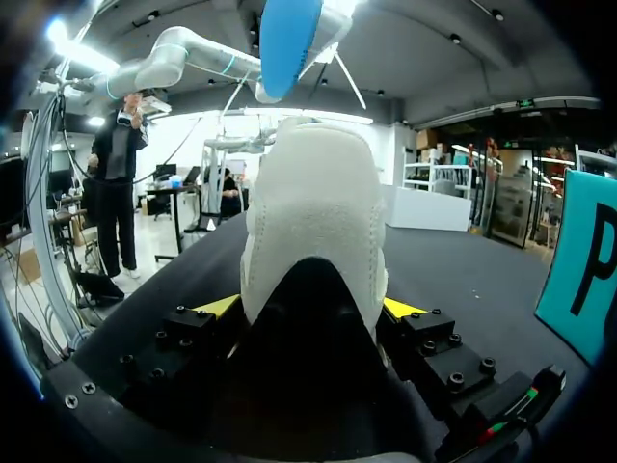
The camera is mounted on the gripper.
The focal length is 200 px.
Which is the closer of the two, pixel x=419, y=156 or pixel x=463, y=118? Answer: pixel x=463, y=118
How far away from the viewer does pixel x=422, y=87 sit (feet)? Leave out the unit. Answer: 10.6
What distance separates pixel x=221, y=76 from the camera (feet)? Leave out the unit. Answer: 11.3
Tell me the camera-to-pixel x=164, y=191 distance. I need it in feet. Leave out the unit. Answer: 4.8
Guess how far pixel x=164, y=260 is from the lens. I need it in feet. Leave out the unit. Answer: 5.7
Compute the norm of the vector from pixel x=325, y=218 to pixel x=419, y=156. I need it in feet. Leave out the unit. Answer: 18.2
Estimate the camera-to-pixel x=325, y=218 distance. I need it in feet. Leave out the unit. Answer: 0.2
